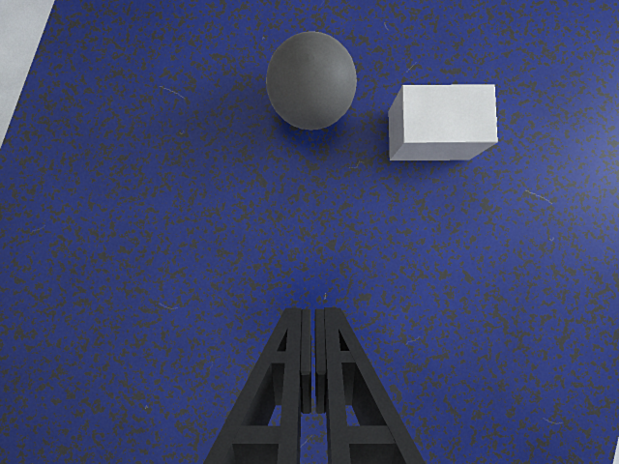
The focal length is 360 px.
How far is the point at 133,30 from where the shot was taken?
249mm

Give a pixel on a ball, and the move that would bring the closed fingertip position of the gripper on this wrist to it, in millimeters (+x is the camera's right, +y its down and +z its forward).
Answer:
(310,80), offset (0, -106, 104)

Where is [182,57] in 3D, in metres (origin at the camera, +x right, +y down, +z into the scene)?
(-0.088, -0.121, 0.247)

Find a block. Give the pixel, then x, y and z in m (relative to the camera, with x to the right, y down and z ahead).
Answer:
(442,122), at (0.077, -0.063, 0.206)

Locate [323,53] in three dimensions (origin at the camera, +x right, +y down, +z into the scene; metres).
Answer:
(0.008, -0.096, 0.191)

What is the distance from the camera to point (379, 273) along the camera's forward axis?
0.24m

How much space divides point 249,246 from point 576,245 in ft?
0.72

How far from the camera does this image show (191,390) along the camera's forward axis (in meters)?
0.23

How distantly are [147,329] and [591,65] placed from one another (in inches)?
13.85

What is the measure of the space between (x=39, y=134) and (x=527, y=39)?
0.34m

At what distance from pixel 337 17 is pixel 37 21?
210mm

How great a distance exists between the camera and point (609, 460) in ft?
0.74

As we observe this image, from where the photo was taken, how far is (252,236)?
0.24 meters

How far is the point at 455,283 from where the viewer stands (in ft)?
0.77

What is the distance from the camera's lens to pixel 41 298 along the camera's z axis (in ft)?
0.77

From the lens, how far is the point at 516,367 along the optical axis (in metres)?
0.23
